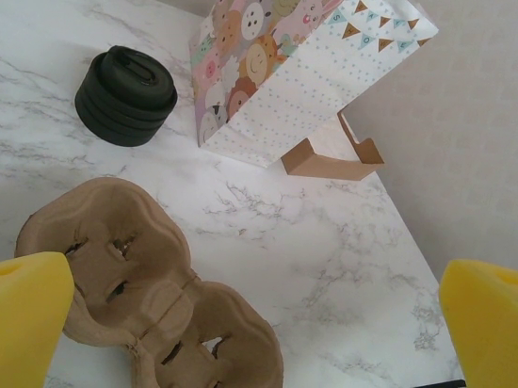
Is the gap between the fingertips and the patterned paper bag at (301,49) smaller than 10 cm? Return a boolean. false
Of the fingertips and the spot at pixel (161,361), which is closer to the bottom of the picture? the spot at pixel (161,361)
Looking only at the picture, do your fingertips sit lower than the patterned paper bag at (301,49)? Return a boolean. true
